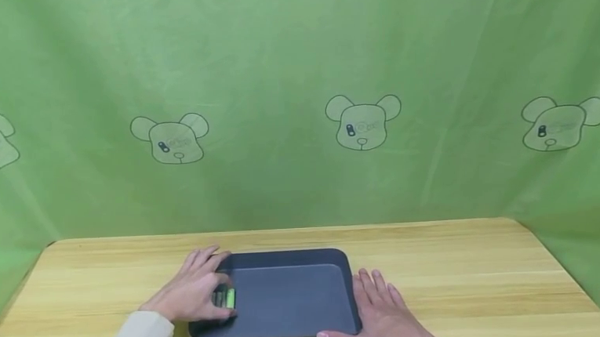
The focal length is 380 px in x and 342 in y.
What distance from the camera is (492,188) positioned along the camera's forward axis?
30.40 inches

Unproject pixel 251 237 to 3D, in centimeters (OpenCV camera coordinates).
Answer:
(-10.3, 16.2, 79.6)

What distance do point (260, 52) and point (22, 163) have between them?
0.47 m

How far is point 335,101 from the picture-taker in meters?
0.61

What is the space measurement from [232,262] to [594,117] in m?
0.68

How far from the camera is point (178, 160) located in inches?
25.60

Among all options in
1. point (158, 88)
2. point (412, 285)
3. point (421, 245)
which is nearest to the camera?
point (158, 88)

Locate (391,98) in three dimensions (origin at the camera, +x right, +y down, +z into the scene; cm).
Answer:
(14.5, -12.5, 61.9)

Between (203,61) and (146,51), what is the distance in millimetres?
79

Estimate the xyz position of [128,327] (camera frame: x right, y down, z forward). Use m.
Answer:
(-0.224, 0.230, 0.476)

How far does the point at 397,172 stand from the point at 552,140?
257mm

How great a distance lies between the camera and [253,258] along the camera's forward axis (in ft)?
2.40

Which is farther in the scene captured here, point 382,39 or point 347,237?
point 347,237

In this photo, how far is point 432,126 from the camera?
66.6 cm

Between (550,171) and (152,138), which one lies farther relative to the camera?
(550,171)

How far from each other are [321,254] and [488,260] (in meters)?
0.30

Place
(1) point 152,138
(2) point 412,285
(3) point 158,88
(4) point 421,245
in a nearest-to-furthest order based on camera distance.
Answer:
(3) point 158,88, (1) point 152,138, (2) point 412,285, (4) point 421,245

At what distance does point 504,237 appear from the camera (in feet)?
2.58

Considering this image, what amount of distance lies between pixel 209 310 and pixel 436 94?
513mm

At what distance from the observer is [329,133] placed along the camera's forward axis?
653 millimetres

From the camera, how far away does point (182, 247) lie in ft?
2.50

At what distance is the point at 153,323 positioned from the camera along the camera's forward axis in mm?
482

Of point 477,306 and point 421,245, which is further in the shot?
point 421,245
